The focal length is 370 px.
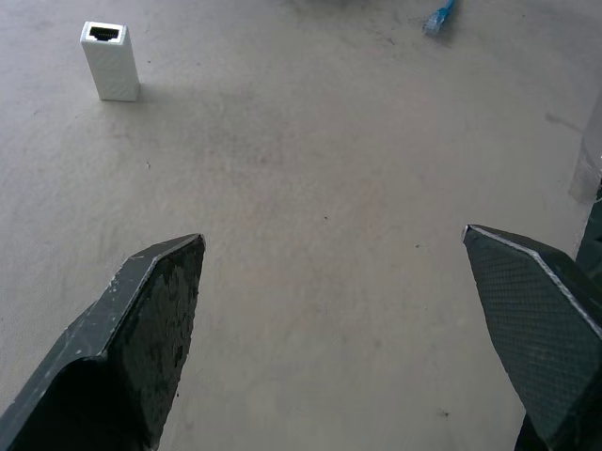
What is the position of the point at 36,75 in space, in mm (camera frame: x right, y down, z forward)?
(-147, -84, 203)

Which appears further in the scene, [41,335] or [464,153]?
[464,153]

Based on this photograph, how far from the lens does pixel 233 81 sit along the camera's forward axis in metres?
0.231

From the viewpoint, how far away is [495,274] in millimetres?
86

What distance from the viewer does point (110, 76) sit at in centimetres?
19.0

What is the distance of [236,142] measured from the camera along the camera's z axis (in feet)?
0.665

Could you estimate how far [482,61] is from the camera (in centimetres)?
29.3

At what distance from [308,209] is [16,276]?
128 mm

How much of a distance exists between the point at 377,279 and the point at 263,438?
3.26 inches

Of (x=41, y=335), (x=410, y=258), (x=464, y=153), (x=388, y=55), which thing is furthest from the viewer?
(x=388, y=55)

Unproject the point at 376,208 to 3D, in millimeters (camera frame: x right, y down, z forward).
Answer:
(40, -10, 195)

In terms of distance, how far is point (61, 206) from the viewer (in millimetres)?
165

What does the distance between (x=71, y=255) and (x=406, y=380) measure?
0.487 ft

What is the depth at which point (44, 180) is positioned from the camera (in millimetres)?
170

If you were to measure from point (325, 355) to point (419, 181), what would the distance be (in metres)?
0.114

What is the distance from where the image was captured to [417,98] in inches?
10.13

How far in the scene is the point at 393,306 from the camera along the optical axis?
168 mm

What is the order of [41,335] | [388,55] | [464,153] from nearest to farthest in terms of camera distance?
[41,335]
[464,153]
[388,55]

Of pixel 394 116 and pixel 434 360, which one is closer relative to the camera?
pixel 434 360

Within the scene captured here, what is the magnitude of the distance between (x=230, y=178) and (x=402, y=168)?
0.098 m

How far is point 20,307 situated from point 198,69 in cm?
16.5

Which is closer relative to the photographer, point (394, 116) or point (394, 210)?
point (394, 210)

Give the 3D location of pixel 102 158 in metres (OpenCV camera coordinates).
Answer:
(-0.098, -0.034, 0.182)
